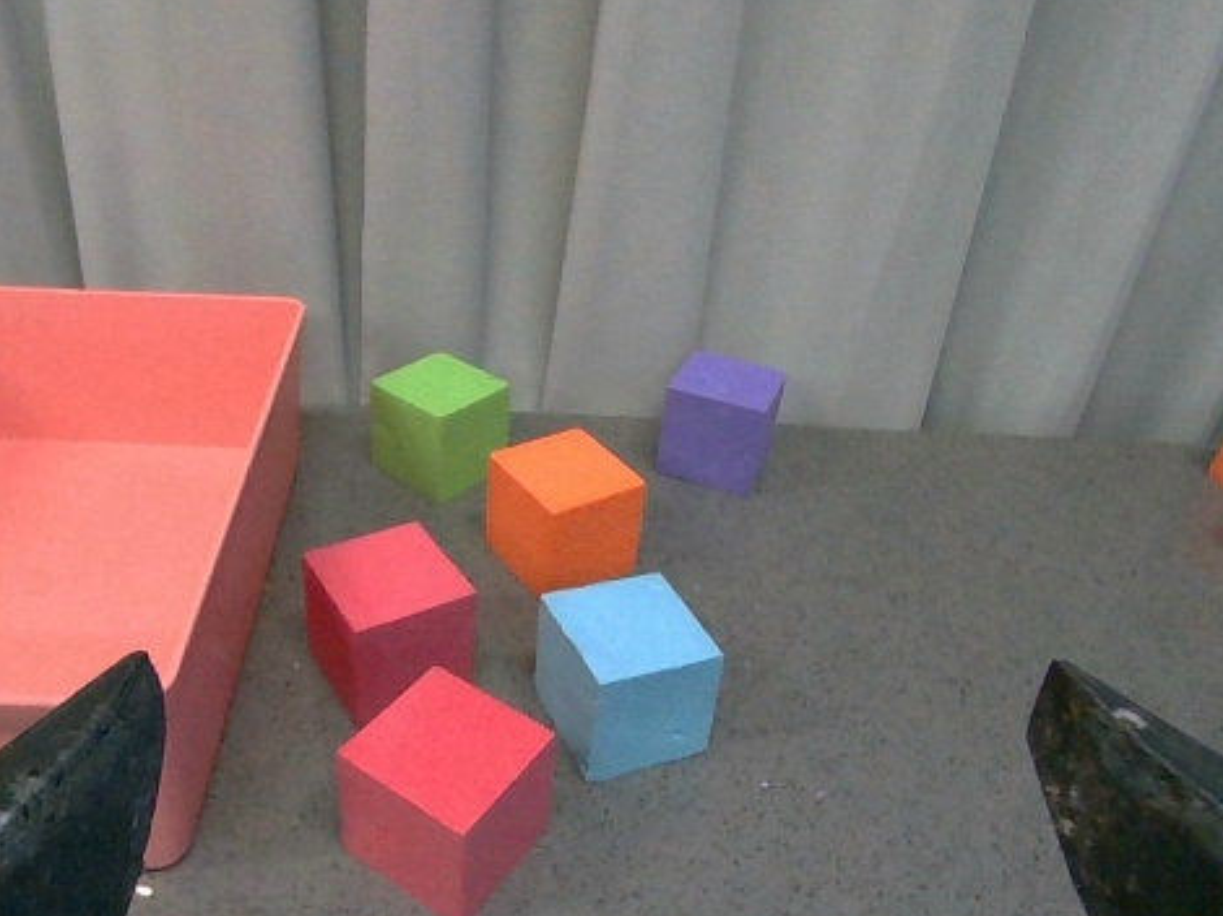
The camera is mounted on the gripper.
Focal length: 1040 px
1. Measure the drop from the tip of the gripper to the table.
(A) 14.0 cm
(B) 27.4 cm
B
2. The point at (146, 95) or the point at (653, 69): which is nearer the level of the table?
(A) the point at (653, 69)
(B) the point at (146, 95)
B
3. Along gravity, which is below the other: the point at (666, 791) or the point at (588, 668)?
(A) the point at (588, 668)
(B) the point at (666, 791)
B
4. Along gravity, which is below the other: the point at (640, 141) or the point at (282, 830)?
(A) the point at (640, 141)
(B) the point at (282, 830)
B
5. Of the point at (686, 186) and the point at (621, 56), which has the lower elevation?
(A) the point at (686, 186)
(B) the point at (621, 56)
A
